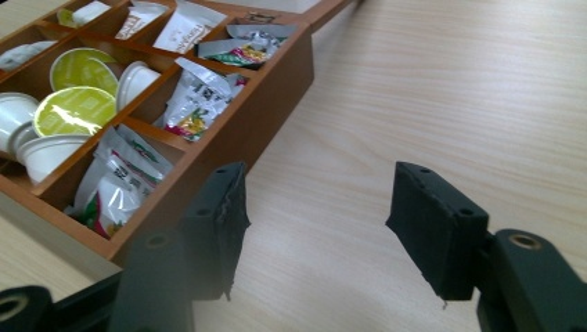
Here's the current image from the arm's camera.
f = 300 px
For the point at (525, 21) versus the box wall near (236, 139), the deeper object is the point at (525, 21).
